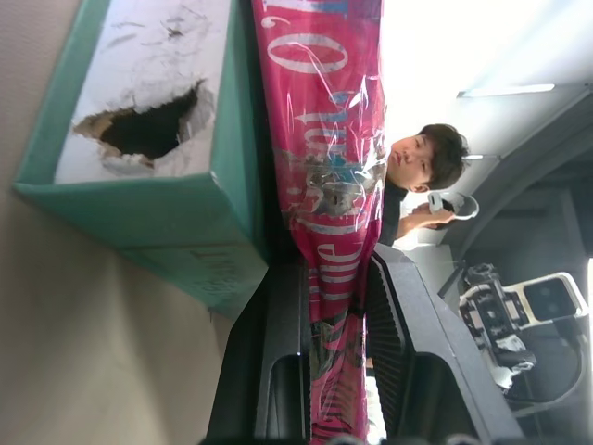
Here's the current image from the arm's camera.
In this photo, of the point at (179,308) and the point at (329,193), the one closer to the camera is the point at (329,193).
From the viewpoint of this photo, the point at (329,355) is 10.2 centimeters away.
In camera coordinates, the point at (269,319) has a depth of 6.7 centimeters.
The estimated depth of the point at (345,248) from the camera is 8.3 centimeters.
